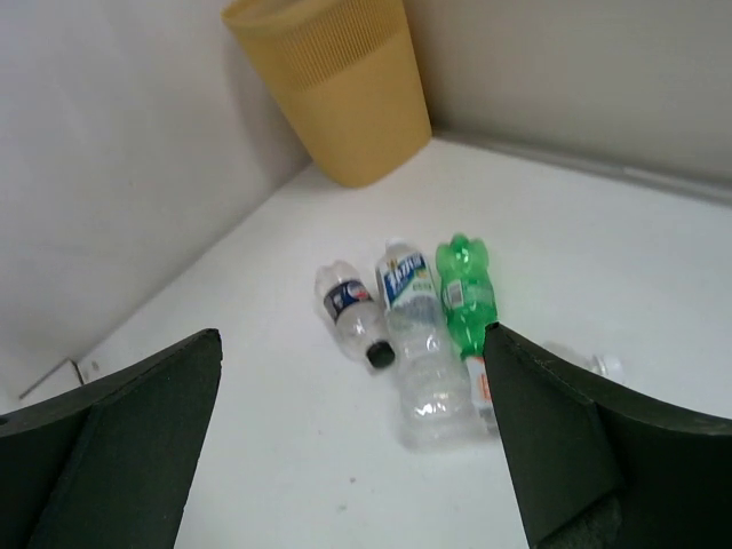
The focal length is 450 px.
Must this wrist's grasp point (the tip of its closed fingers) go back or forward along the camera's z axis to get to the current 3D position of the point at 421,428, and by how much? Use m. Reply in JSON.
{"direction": "forward", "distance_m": 0.306}

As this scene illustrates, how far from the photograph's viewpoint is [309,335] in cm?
60.1

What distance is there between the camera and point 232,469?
511 mm

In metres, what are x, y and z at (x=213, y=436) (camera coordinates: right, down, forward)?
(-0.190, 0.195, 0.551)

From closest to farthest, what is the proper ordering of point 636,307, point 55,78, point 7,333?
point 636,307 → point 55,78 → point 7,333

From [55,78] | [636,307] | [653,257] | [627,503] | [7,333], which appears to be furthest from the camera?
[7,333]

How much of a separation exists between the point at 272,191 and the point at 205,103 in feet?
0.67

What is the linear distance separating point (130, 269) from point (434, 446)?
0.61 metres

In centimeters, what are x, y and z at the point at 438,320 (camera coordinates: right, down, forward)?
(7.4, 4.6, 47.9)

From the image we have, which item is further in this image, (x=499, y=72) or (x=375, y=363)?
(x=499, y=72)

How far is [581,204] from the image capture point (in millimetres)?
575

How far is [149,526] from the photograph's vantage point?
10.0 centimetres

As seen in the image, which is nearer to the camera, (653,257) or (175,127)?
(653,257)

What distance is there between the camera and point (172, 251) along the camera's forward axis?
808mm

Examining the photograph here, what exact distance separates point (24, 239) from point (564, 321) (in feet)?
2.45

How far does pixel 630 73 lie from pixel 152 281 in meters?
0.79

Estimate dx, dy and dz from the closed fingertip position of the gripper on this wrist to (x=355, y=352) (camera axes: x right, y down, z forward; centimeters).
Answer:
(-1.1, 7.3, 40.4)

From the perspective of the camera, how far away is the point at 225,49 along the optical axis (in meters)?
0.74

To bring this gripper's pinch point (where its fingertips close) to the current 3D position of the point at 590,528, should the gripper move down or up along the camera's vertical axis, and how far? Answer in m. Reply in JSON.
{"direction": "down", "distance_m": 0.025}

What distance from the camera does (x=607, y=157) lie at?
0.62 meters

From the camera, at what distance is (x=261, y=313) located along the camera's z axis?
0.66 meters

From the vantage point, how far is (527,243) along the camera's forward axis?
56.6 centimetres

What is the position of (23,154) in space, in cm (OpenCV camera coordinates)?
(-48.2, -17.2, 62.5)

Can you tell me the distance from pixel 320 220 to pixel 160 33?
369 millimetres

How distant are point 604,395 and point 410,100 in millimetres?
702

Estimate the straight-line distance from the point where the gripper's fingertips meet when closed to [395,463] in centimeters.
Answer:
34.2

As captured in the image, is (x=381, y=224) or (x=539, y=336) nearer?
(x=539, y=336)
